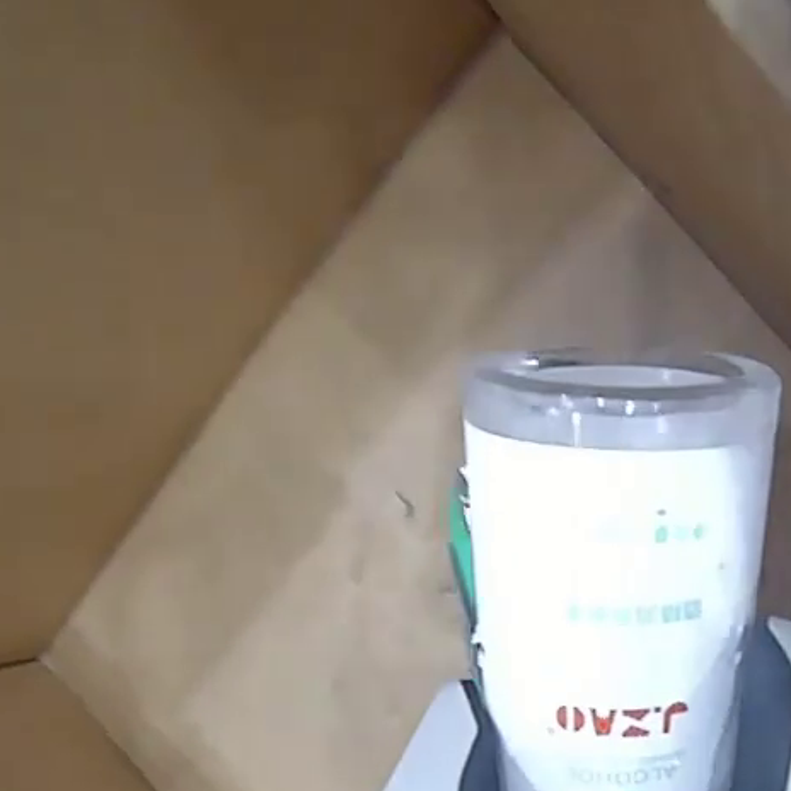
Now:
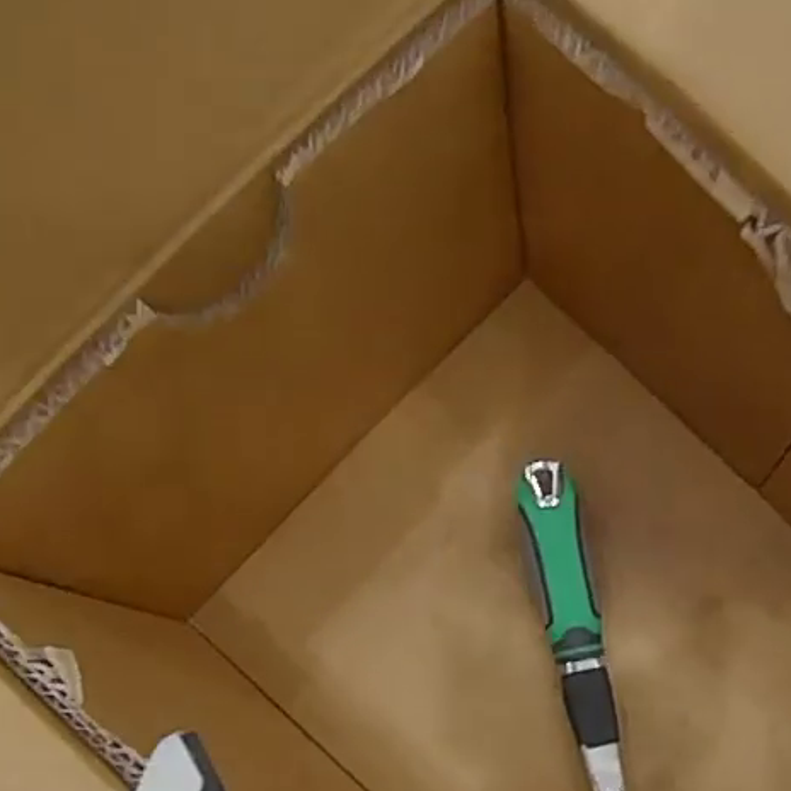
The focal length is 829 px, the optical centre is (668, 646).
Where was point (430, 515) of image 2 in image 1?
[338, 517]
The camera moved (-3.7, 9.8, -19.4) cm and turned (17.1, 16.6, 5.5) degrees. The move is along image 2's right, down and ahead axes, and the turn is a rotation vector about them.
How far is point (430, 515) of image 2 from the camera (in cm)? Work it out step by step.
In image 1: (338, 517)
Lens distortion: small
With the camera's turn undone = (338, 517) rotated by (-17.1, -16.6, -5.5) degrees = (9, 819)
Shift in x = 9 − 430 = -421 px
Pixels from centre = 9 − 668 = -659 px
Depth = (focal length × move right − pixels from centre × move ahead) ÷ shift = (829 × (-3.7) − (-659) × (-19.4)) ÷ (-421) = (-3067.3 − 12784.6) ÷ (-421) = -15851.9 ÷ (-421) = 37.7 cm
